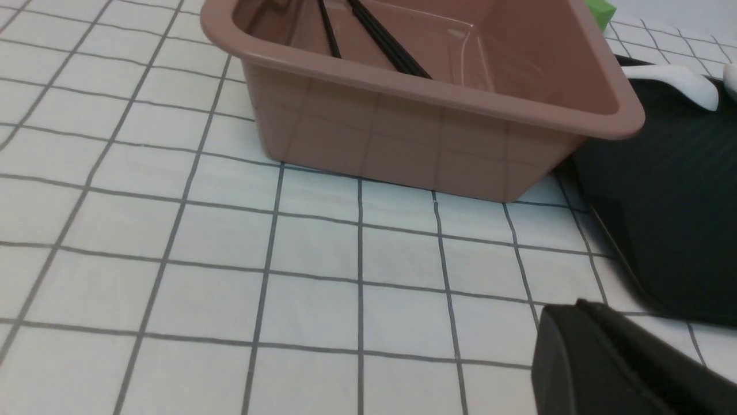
Prompt: Is the camera more than 500 mm away from pixel x=40, y=394? (yes/no)
Response: no

Prompt: Is the camera more than 600 mm away from pixel x=468, y=216? (yes/no)
Response: no

Prompt: Is the camera more than 500 mm away from pixel x=515, y=261? (yes/no)
Response: no

Prompt: Is the camera more than 600 mm away from pixel x=641, y=148? (yes/no)
Response: no

Prompt: Is the camera more than 200 mm away from pixel x=581, y=108? (yes/no)
Response: yes

Prompt: Is the camera more than 100 mm away from pixel x=165, y=334? (yes/no)
Response: yes

Prompt: Pixel x=70, y=299 is how far from the camera, in mm?
Response: about 226 mm

